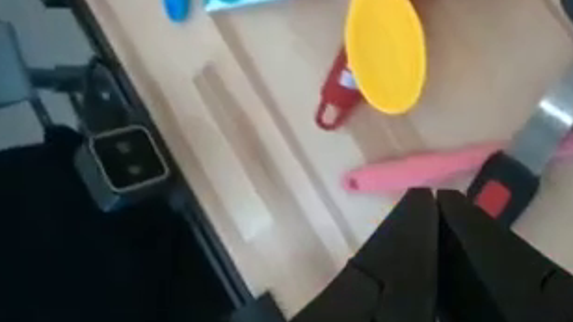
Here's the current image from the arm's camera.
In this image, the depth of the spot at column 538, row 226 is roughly 0.28 m.
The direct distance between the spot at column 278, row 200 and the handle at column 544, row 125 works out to 0.19 m.
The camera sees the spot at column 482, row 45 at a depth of 0.28 m.
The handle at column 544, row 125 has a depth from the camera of 0.25 m.
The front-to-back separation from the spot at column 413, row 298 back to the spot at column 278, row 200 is 0.33 m.
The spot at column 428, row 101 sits 0.30 m from the camera.
